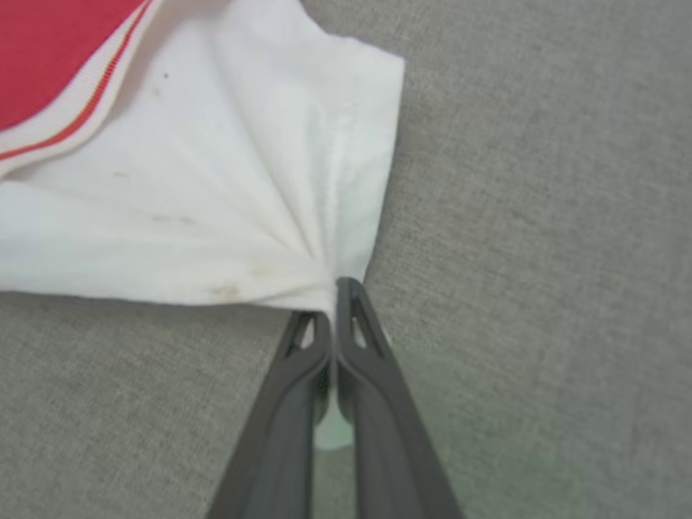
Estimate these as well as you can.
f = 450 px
Question: The spot at pixel column 183, row 460 — depth?
(A) 8.2 inches
(B) 4.5 inches
Answer: (B) 4.5 inches

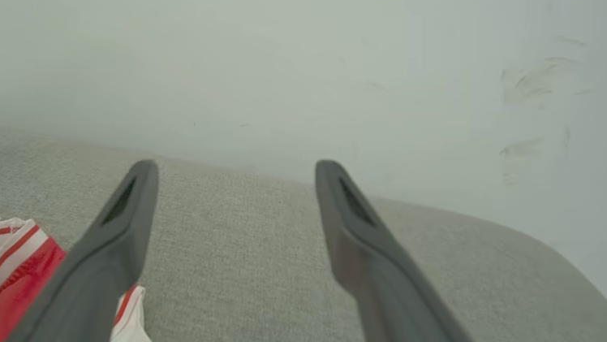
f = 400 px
Question: The spot at pixel column 71, row 220 — depth?
(A) 10.5 inches
(B) 4.9 inches
Answer: (A) 10.5 inches

